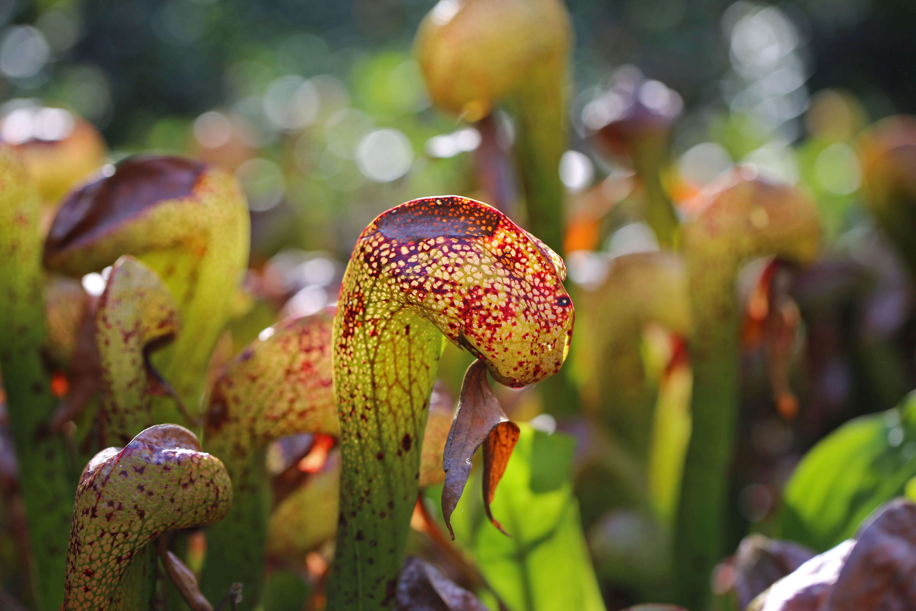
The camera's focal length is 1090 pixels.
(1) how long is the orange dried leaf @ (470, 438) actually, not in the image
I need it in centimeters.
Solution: 4.6 centimeters
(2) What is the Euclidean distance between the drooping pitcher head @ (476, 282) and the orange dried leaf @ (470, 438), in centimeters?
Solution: 4.0 centimeters
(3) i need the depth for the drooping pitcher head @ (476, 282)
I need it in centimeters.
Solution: 28.3 centimeters
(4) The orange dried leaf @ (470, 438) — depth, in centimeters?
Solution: 28.0 centimeters
